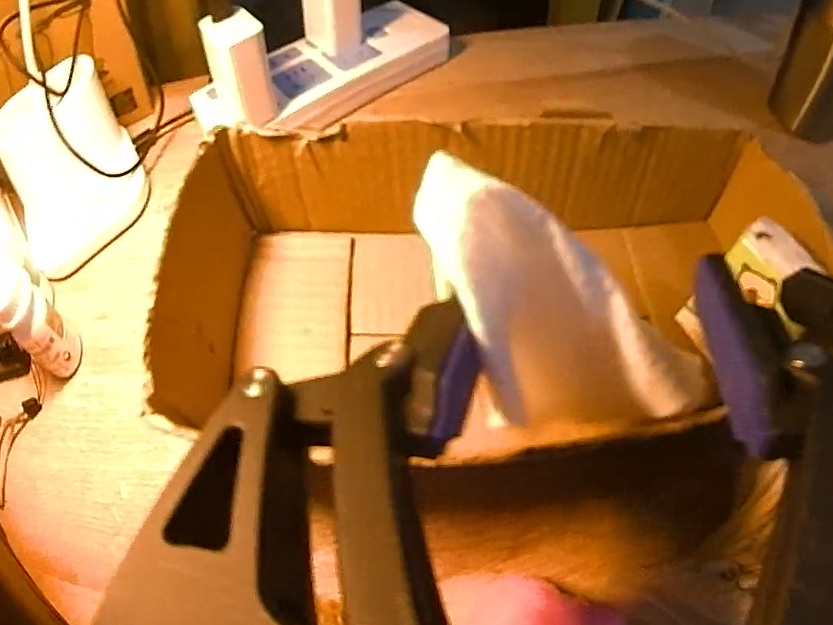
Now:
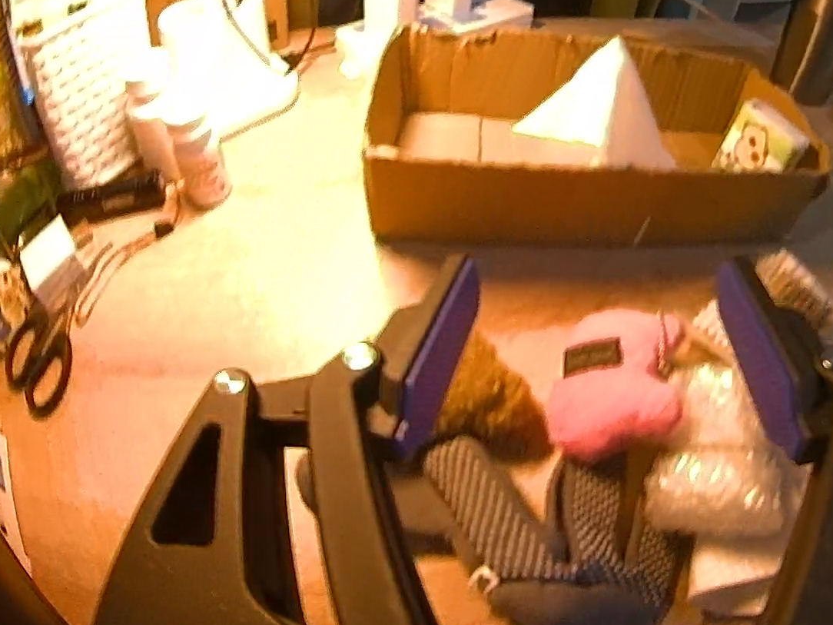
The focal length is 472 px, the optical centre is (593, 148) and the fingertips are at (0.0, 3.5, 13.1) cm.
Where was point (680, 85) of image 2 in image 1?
[643, 171]
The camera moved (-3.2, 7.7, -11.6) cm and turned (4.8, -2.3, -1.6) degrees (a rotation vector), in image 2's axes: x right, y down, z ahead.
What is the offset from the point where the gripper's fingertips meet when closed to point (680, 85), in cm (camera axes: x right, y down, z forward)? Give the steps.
Same point in image 1: (643, 171)
Lens distortion: small
Without the rotation = (643, 171) rotated by (-4.8, 2.3, 1.6) degrees = (661, 213)
Disparity in y = 213 - 85 = 128 px
Pixels from centre = 213 - 148 = 65 px
Depth = (focal length * move down - pixels from centre * move ahead) / disparity = (472 * 7.7 - 65 * (-11.6)) / 128 = (3634.4 - (-754)) / 128 = 4388.4 / 128 = 34.3 cm
Right of the camera = (x - centre x) * depth / focal length = (680 - 593) * 34.3 / 472 = 6.3 cm
Down from the camera = (y - centre y) * depth / focal length = (85 - 148) * 34.3 / 472 = -4.6 cm
From the fingertips = (right, down, depth) - fingertips = (6.3, -4.6, 34.3) - (0.0, 3.5, 13.1) = (6.3, -8.1, 21.2) cm
Between the fingers? no
